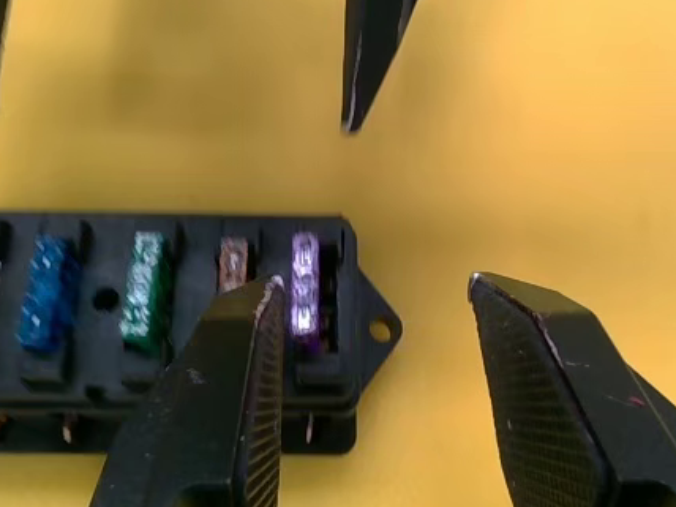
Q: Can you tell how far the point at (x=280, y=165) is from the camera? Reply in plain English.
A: Along the camera's viewing axis, the point at (x=280, y=165) is 14.5 cm out.
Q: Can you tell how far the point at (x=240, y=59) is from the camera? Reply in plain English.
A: Along the camera's viewing axis, the point at (x=240, y=59) is 15.6 cm out.
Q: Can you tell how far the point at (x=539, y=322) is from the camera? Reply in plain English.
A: Along the camera's viewing axis, the point at (x=539, y=322) is 7.5 cm out.
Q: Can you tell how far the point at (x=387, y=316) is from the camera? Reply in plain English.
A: Along the camera's viewing axis, the point at (x=387, y=316) is 13.1 cm out.
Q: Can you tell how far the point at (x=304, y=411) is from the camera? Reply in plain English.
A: Along the camera's viewing axis, the point at (x=304, y=411) is 11.3 cm out.
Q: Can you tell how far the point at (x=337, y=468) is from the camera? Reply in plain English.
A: Along the camera's viewing axis, the point at (x=337, y=468) is 12.2 cm out.
